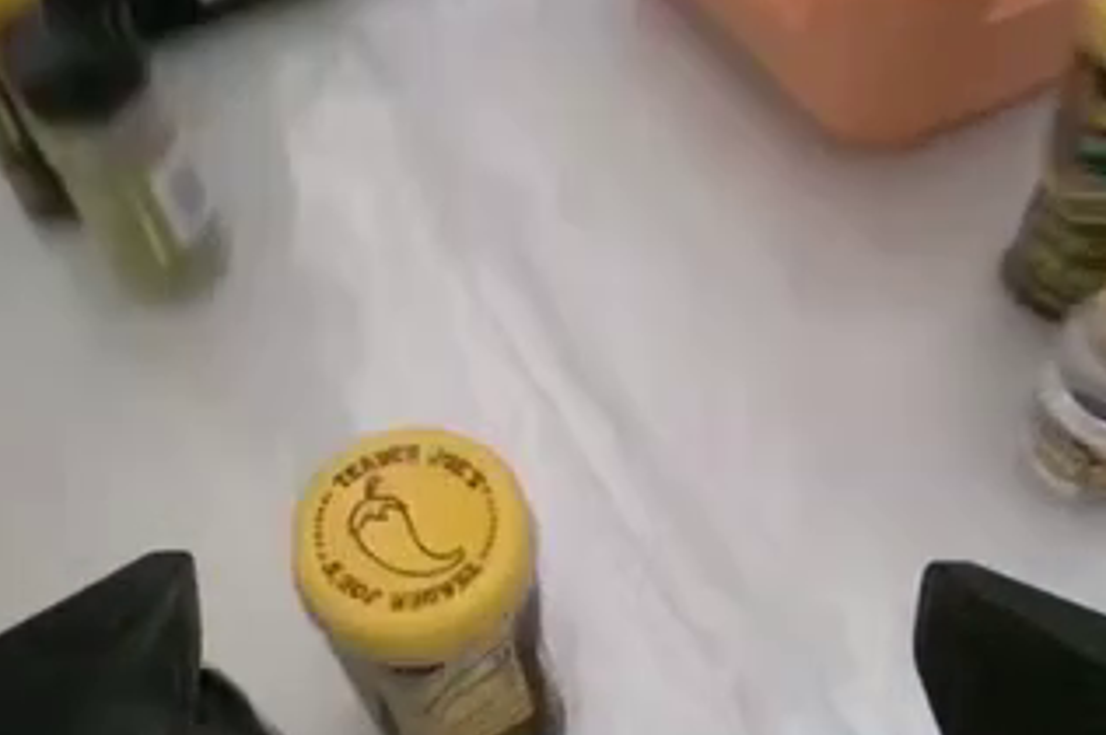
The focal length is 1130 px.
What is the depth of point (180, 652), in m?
0.098
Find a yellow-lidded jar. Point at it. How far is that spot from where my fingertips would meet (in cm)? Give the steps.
Where the fingertips would meet: pixel (571, 599), depth ~ 10.9 cm
Yellow-lidded jar: pixel (418, 530), depth ~ 22.3 cm
Ahead = object depth - fingertip depth = 22.3 - 10.9 = 11.4 cm
Right of the fingertips ~ -1.9 cm
Down from the fingertips ~ 0.6 cm
Distance = sqrt(ahead**2 + right**2 + down**2) = sqrt(11.4**2 + (-1.9)**2 + 0.6**2) = 11.6 cm
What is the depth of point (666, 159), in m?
0.430
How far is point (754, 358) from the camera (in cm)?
36.9
